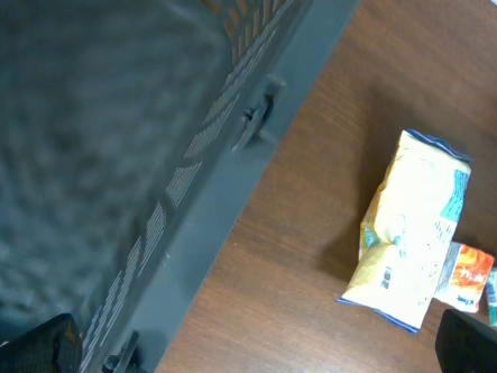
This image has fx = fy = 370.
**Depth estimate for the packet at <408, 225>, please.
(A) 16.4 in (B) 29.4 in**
(A) 16.4 in

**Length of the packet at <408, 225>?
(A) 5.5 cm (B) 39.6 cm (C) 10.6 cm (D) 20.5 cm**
(D) 20.5 cm

